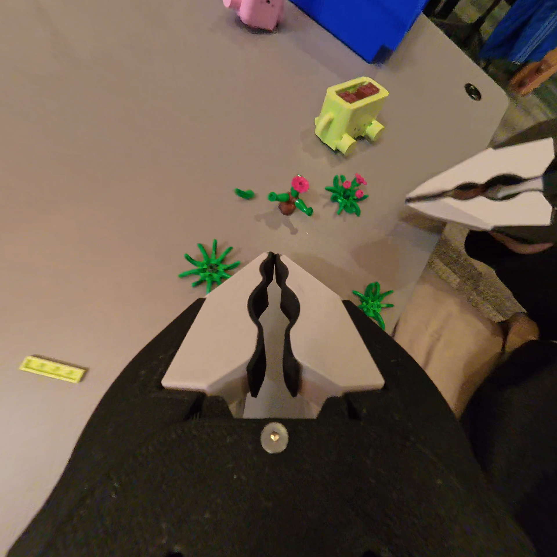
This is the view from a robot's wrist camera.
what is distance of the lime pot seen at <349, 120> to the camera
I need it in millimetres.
224 mm.
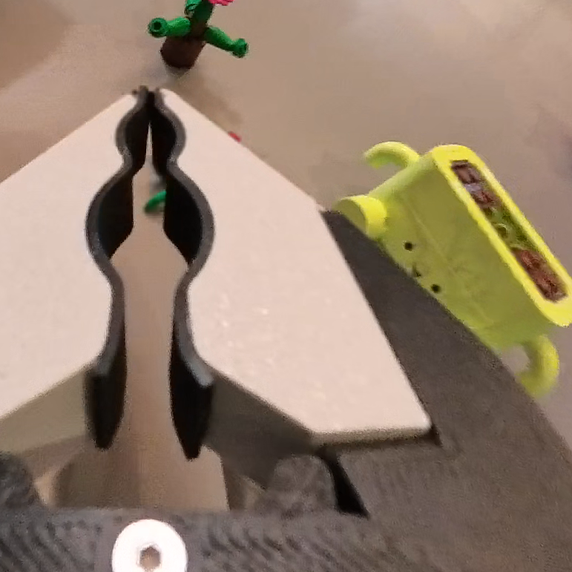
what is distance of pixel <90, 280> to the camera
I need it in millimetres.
80 mm.
